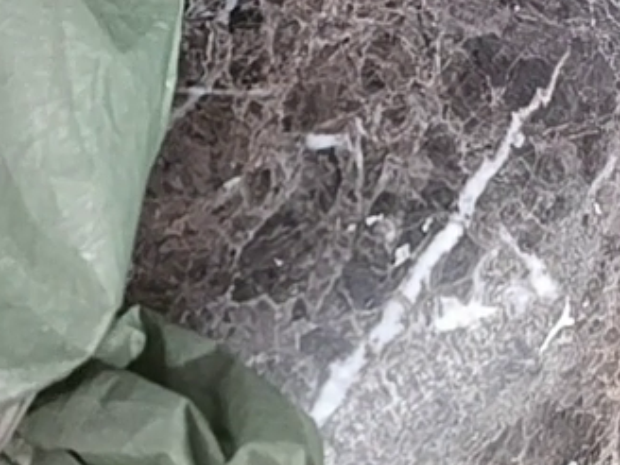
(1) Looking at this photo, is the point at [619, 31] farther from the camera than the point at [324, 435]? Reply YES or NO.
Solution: YES
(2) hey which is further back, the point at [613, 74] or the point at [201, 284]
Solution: The more distant is the point at [613, 74].
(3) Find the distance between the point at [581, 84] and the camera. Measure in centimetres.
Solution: 18.3 centimeters, roughly.
